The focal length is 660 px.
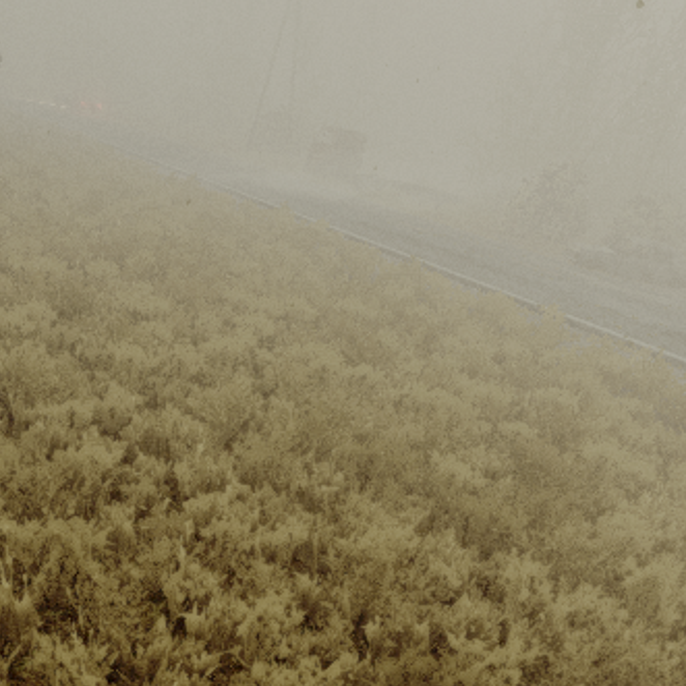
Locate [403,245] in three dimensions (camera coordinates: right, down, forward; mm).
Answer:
(1482, -2568, 20203)

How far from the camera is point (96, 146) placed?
26.8 m

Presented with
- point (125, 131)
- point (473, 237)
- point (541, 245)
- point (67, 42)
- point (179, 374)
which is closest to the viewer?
point (179, 374)

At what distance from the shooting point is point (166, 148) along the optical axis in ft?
114

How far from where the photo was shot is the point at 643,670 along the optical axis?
15.4ft

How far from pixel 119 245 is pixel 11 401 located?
22.8ft

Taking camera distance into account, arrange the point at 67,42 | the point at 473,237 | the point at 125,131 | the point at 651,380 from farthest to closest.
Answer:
the point at 67,42 → the point at 125,131 → the point at 473,237 → the point at 651,380

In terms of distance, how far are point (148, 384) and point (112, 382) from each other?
1296 millimetres

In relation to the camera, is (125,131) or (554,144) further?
(125,131)

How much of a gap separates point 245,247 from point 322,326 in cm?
612

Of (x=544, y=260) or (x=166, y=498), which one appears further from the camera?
(x=544, y=260)

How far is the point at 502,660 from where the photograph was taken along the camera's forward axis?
4010 millimetres

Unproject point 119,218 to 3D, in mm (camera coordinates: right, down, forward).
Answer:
(-5237, -2803, 15354)

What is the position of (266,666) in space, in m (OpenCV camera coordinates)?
(-0.48, 2.05, 3.91)

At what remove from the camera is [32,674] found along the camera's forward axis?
11.5ft

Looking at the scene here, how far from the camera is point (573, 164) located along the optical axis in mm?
27786

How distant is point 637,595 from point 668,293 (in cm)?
1945

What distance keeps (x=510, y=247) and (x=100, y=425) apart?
19.7 metres

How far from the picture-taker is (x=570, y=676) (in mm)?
4395

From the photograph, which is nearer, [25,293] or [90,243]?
[25,293]

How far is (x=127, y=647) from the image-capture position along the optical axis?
3593mm
